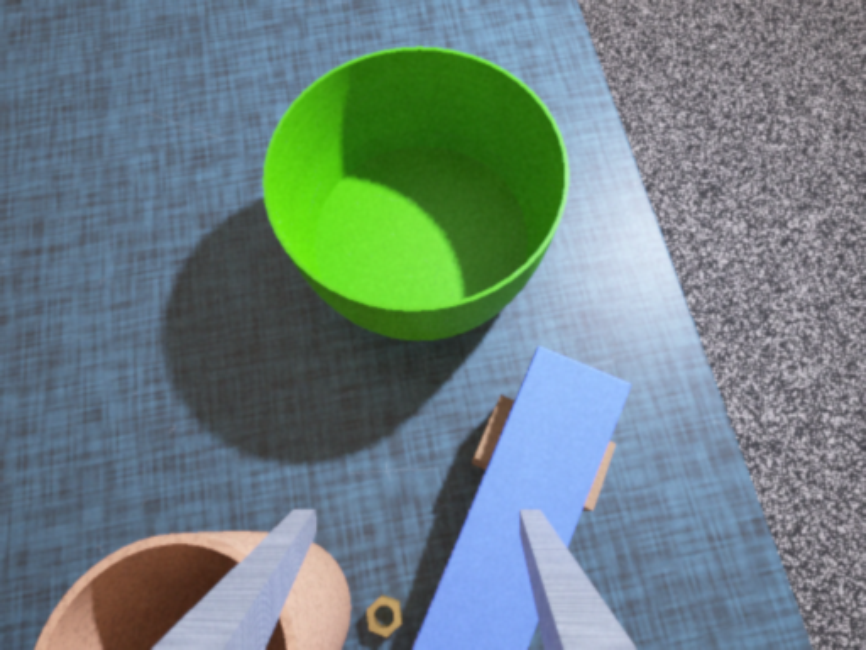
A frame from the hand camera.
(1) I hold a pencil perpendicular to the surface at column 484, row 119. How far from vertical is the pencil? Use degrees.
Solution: 84°.
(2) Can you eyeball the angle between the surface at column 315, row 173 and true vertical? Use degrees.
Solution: 10°.
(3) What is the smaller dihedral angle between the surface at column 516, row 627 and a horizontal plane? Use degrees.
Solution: 12°.
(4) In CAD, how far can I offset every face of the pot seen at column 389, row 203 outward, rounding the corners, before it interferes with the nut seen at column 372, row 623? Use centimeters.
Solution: 13.2 centimeters.
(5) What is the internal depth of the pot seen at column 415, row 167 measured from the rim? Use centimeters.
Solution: 7.3 centimeters.
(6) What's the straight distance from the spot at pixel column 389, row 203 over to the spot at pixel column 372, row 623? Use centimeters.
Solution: 23.7 centimeters.
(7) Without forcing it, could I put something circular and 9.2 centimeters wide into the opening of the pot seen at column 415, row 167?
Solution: Yes.
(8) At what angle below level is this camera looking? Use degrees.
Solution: 71°.
